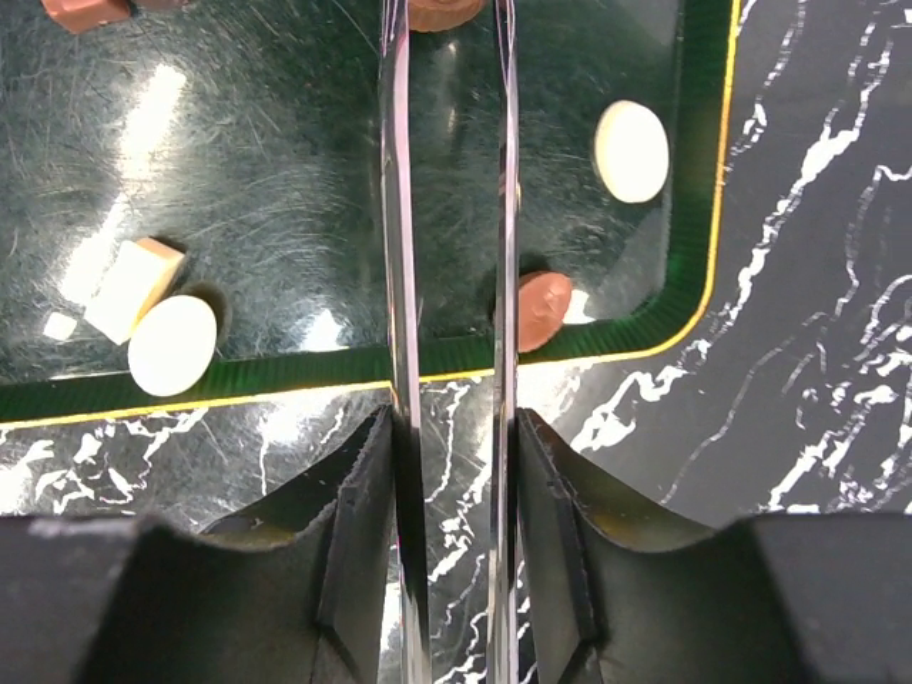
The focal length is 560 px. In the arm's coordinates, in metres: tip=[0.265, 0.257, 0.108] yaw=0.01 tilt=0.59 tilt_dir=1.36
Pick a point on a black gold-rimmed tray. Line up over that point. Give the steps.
Black gold-rimmed tray: pixel (210, 127)
Spot straight below the gripper: (424, 331)
Error right in the picture ≈ -0.075 m
Error up in the picture ≈ 0.081 m
Picture right, in the arm's axes = (cos(yaw), sin(yaw)) = (cos(0.01), sin(0.01)) = (1.000, 0.010)
Picture up, in the arm's axes = (-sin(yaw), cos(yaw)) = (-0.010, 1.000)
Move = error right * picture right + error up * picture up = -0.075 * (1.000, 0.010) + 0.081 * (-0.010, 1.000) = (-0.076, 0.080) m
Goal = tip + move = (0.265, 0.257) + (-0.076, 0.080) = (0.189, 0.337) m
Length of the move = sqrt((-0.076)^2 + 0.080^2) = 0.110 m
Lined up to begin with (within 0.02 m)? 0.110 >= 0.02, so no
